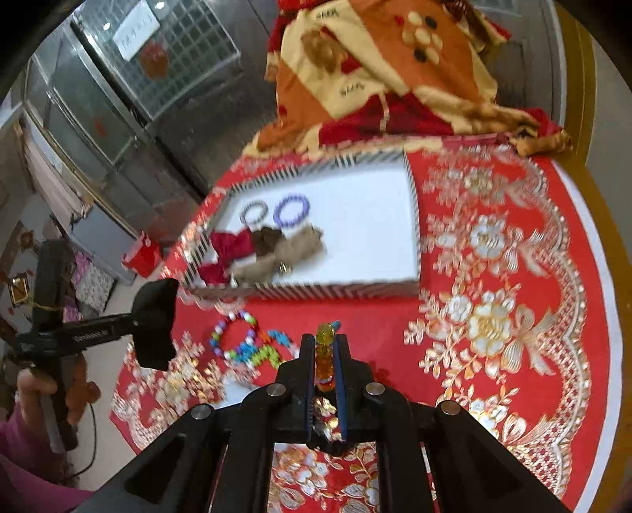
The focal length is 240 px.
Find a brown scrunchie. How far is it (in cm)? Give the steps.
Location: (266, 237)
Endpoints: (253, 246), (282, 232)
Size in pixels = sqrt((282 - 253)^2 + (246 - 232)^2) = 32 px
True size: about 4.4 cm
Depth = focal length * true size / size in pixels = 240 * 4.4 / 32 = 33.0 cm
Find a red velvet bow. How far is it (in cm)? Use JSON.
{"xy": [231, 246], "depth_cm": 35.2}
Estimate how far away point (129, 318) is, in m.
0.18
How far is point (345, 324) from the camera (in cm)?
24.8
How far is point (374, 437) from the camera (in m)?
0.07
